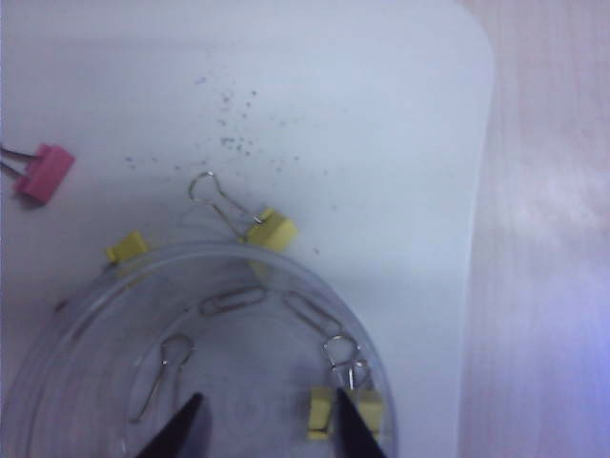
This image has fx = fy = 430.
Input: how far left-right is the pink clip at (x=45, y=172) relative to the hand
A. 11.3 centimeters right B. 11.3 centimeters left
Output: B. 11.3 centimeters left
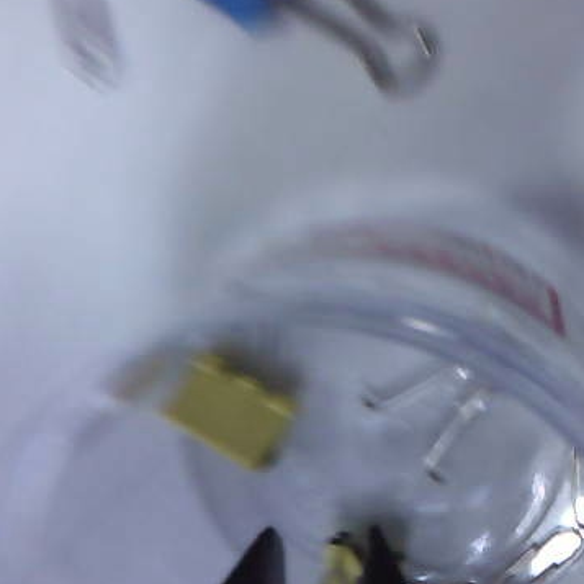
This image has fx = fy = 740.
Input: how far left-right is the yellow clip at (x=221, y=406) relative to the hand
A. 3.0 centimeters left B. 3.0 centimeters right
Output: A. 3.0 centimeters left
